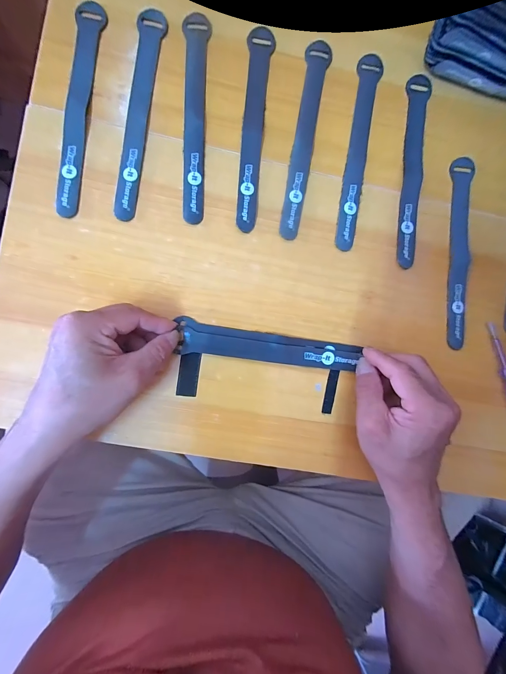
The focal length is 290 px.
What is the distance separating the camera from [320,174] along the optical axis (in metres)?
0.290

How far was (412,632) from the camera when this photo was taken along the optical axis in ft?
0.880

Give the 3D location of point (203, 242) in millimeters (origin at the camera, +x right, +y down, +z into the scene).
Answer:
(-48, -92, 280)

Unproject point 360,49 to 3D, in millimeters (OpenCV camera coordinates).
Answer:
(110, -292, 291)

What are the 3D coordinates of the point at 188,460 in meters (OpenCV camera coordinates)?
(-0.089, 0.170, 0.395)

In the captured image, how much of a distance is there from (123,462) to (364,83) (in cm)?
49.5

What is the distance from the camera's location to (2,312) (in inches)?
10.46

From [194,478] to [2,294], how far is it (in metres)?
0.305

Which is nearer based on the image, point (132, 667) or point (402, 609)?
point (132, 667)

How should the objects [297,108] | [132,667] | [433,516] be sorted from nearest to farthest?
[132,667] < [433,516] < [297,108]

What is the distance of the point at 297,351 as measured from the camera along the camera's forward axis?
0.287m

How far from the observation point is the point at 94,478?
33.2 cm

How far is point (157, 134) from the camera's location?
0.905 ft

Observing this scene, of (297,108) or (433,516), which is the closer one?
(433,516)

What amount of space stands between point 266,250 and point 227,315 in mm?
76

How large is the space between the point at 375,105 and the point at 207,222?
21.2cm

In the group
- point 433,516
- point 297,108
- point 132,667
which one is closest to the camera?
point 132,667

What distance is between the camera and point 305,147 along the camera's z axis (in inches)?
11.34

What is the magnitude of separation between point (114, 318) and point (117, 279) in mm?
72

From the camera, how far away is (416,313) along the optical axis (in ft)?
0.983

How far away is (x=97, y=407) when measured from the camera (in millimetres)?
209

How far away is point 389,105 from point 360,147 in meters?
0.056

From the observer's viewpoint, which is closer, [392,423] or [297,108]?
[392,423]
